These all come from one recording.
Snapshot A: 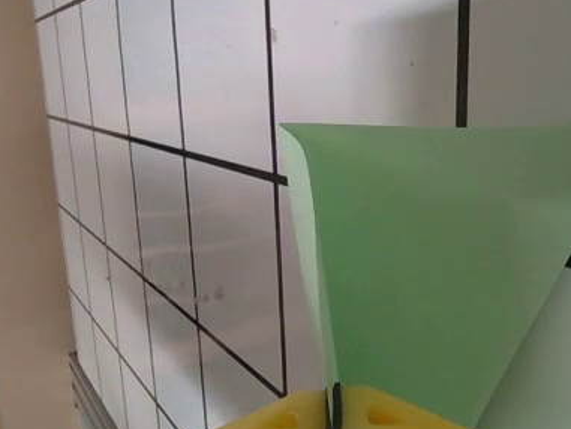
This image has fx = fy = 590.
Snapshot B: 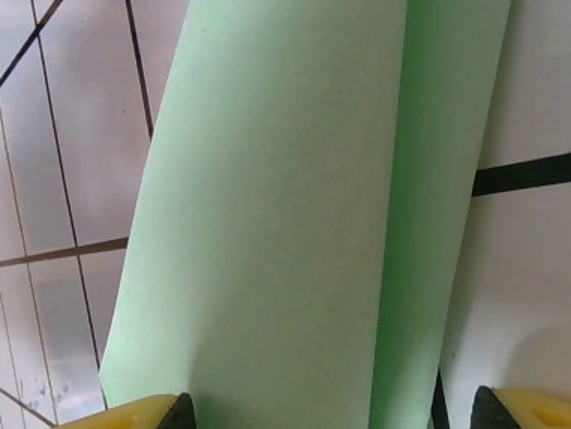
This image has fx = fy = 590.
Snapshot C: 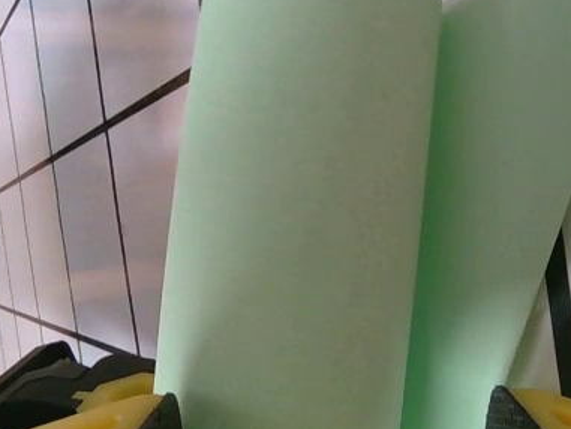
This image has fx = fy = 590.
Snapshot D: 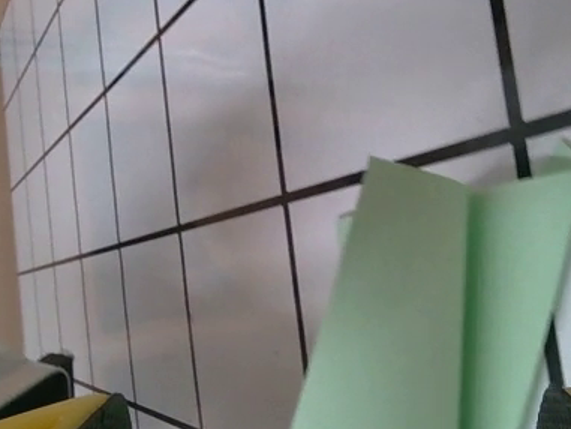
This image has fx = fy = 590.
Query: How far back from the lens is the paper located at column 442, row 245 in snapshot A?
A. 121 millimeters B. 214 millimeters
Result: A
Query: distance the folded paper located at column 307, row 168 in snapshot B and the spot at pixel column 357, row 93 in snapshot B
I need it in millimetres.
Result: 15 millimeters
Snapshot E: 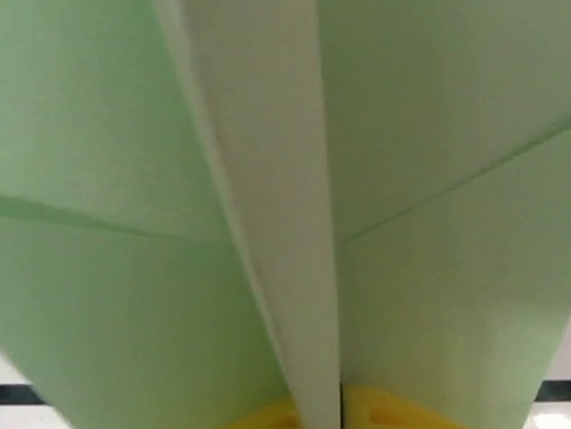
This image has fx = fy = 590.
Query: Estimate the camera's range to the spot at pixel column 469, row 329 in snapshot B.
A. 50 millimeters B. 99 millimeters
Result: B
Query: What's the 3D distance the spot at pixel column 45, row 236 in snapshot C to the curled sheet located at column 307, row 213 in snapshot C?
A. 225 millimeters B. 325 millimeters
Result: B
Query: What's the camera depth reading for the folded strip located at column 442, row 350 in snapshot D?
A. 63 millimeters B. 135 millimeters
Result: B
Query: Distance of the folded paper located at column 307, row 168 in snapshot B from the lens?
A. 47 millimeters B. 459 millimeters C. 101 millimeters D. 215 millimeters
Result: C
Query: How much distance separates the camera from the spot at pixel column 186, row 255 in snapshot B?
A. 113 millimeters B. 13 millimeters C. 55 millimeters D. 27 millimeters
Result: A
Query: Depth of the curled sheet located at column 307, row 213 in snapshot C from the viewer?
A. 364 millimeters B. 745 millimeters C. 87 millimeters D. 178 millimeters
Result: C
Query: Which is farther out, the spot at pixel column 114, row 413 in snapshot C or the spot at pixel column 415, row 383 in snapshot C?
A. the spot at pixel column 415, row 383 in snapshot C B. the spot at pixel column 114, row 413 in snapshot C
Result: A
